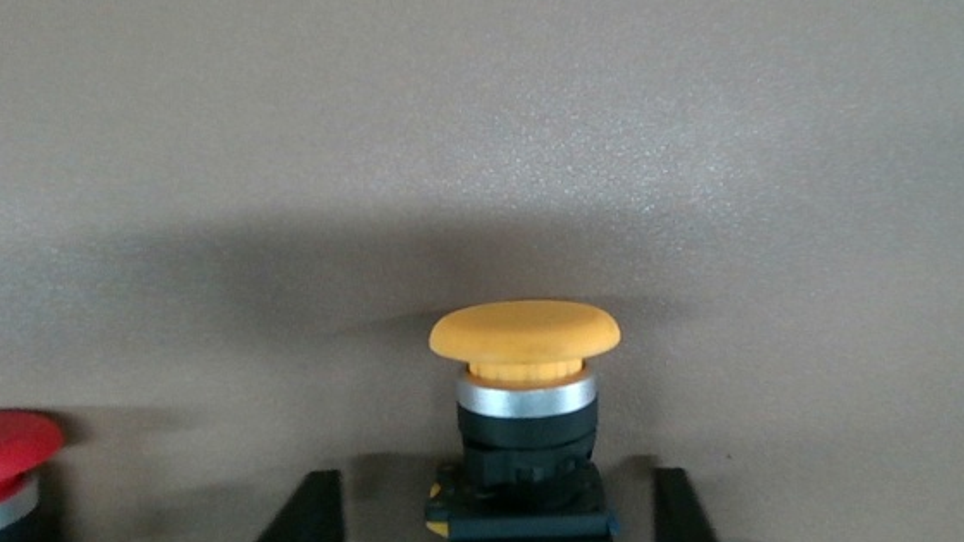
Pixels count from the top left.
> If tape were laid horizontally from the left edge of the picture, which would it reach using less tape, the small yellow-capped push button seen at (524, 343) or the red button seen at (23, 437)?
The red button.
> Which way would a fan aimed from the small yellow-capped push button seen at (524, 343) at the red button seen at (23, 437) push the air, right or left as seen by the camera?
Left.
